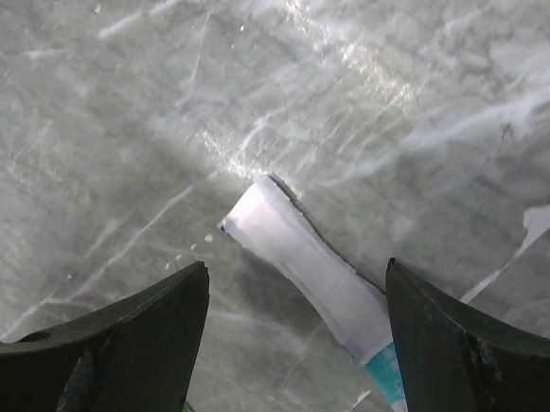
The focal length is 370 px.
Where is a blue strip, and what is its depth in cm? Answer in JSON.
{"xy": [383, 368], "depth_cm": 15.3}
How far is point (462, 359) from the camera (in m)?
0.07
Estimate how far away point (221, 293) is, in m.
0.18
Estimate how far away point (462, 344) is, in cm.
7.5
